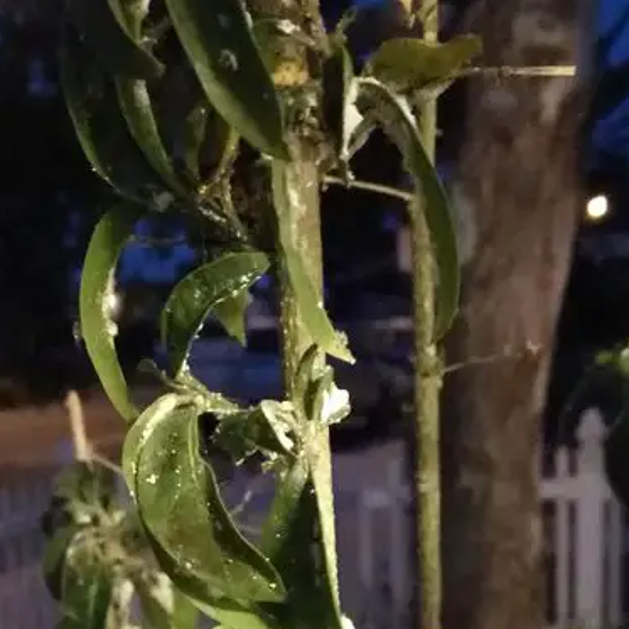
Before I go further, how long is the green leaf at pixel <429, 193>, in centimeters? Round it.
15 cm

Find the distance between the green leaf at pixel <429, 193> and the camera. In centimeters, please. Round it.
120 cm

